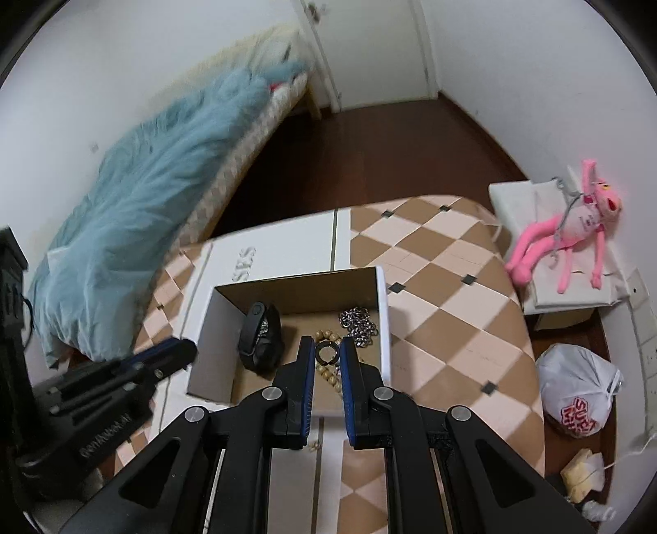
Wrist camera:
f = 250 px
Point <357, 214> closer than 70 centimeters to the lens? yes
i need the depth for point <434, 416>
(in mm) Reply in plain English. Point <434, 416> appears at a camera distance of 66 millimeters.
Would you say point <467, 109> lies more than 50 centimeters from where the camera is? yes
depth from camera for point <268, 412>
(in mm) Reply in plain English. In camera coordinates, point <268, 412> has a depth of 70 millimeters.
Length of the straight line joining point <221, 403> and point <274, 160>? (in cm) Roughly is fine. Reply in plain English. Between point <221, 403> and point <274, 160>, the distance is 164 centimeters.
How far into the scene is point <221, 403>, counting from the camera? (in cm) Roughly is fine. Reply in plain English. Seen from the camera, point <221, 403> lies at a depth of 22 centimeters.
